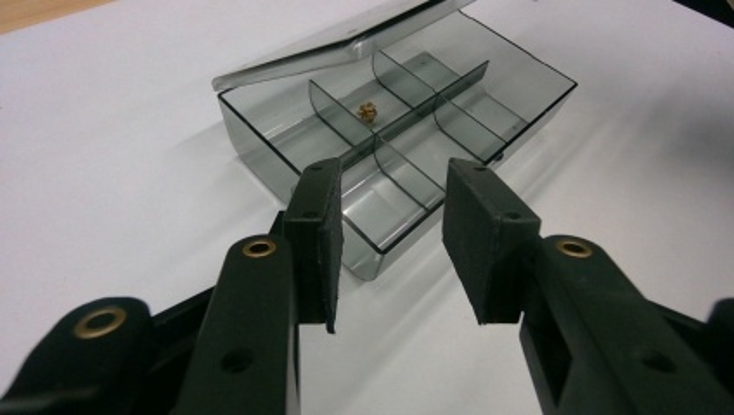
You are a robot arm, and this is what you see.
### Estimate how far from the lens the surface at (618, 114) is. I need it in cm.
About 29.7 cm

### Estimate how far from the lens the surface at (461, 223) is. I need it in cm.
About 9.7 cm

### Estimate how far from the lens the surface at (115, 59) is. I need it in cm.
About 26.3 cm

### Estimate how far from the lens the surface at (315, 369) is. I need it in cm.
About 17.1 cm

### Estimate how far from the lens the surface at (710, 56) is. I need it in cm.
About 36.0 cm

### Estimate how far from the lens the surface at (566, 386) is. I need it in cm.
About 6.2 cm

